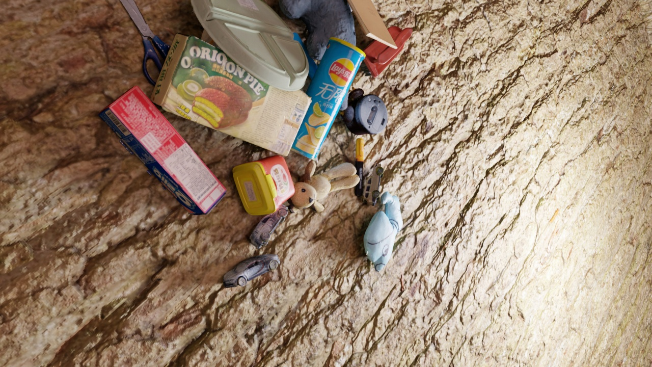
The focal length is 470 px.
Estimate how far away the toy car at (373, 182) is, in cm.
98.6
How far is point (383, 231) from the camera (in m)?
0.965
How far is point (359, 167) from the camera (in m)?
0.974
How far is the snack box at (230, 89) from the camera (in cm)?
74.7
